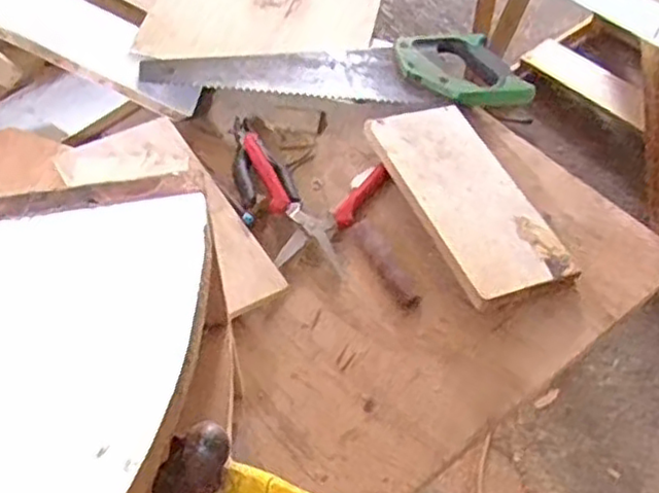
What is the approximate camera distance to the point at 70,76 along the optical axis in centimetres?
81.0

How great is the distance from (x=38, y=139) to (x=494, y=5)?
4.712ft

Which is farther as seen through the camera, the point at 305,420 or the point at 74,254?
the point at 305,420

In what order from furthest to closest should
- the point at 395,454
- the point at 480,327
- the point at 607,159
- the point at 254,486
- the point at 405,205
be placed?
the point at 607,159 > the point at 405,205 > the point at 480,327 > the point at 395,454 > the point at 254,486

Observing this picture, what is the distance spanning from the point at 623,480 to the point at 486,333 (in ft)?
2.838

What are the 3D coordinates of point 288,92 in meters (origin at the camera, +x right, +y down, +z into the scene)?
(-0.046, -0.174, 0.819)

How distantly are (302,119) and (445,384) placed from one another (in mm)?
355

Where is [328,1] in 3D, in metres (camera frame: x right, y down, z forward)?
(-0.001, -0.312, 0.927)

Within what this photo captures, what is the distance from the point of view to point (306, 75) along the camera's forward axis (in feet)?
2.722

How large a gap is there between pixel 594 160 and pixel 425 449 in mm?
1298

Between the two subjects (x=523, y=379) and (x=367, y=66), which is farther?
(x=367, y=66)

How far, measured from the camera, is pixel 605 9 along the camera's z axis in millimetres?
1335

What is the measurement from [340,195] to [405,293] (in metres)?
0.139

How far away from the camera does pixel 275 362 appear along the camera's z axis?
63.6 centimetres

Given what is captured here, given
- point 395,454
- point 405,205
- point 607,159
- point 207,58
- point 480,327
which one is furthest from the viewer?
point 607,159

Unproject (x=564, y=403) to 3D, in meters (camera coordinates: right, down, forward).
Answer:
(0.457, 0.306, 1.401)

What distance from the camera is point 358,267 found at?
69.4 cm

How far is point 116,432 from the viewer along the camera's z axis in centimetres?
30.4

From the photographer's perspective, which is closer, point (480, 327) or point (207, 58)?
point (480, 327)

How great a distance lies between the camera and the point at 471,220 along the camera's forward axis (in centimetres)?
69.8

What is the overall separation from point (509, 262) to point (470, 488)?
0.761 metres

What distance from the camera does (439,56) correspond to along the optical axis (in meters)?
0.862

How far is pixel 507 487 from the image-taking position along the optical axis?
1312 mm
